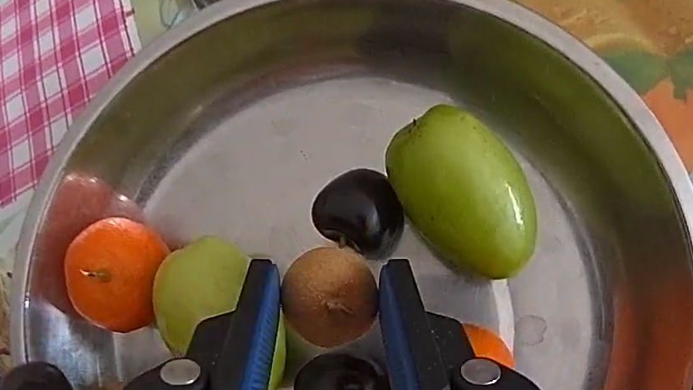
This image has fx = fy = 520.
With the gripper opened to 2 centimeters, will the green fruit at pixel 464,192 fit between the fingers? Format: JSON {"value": false}
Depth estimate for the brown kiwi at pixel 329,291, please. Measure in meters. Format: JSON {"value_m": 0.12}
